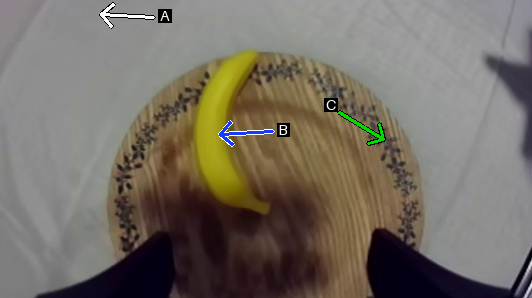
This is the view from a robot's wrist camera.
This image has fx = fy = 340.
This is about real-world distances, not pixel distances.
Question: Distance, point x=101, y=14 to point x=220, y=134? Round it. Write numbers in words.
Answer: Nine inches.

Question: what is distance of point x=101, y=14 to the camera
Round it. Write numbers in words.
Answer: Fifteen inches.

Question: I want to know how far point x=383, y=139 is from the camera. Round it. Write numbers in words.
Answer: Thirteen inches.

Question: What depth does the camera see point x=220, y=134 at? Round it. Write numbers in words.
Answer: Twelve inches.

